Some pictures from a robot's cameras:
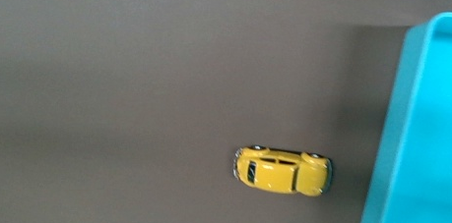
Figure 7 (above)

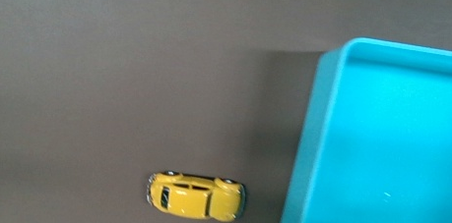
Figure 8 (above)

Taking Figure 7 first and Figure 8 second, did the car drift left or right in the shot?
Left

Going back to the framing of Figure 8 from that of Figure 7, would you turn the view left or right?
Right

